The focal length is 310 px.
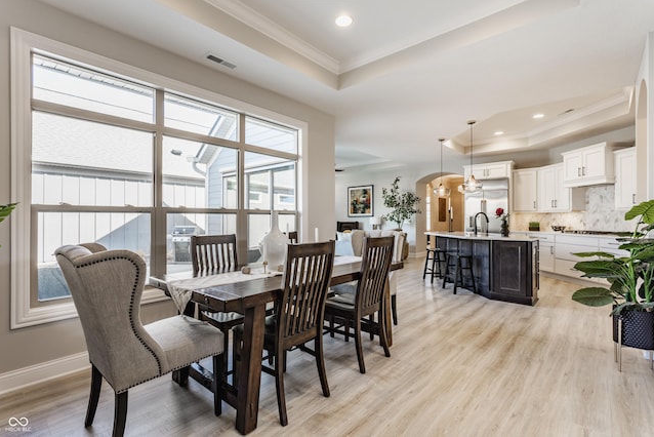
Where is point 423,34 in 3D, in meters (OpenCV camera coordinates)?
(0.98, -1.85, 3.17)

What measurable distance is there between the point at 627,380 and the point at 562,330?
112cm

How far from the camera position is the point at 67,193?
2579 millimetres

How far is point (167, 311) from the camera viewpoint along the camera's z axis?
10.0 feet

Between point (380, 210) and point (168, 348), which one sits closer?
point (168, 348)

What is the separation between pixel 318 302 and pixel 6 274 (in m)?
2.22

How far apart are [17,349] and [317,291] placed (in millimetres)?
2223

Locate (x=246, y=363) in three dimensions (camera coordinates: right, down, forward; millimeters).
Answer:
(-470, 847, 1835)

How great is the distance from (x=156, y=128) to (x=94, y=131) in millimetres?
494

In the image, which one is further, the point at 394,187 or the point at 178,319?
the point at 394,187

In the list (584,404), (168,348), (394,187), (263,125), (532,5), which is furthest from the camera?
(394,187)

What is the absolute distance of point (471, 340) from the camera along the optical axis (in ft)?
10.6

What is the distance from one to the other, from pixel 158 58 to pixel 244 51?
0.81m

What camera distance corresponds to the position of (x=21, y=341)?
7.51ft

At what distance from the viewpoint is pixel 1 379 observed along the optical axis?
7.21 feet

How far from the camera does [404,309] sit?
4.29m

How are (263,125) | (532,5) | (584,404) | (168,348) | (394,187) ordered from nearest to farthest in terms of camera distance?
1. (168,348)
2. (584,404)
3. (532,5)
4. (263,125)
5. (394,187)

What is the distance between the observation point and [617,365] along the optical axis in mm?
2635

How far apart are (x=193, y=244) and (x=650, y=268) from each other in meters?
3.71

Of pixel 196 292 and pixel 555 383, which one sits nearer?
pixel 196 292

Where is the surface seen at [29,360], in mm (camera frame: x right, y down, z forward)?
(-2200, 1049, 2323)

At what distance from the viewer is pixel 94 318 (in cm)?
145

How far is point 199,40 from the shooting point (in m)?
2.85
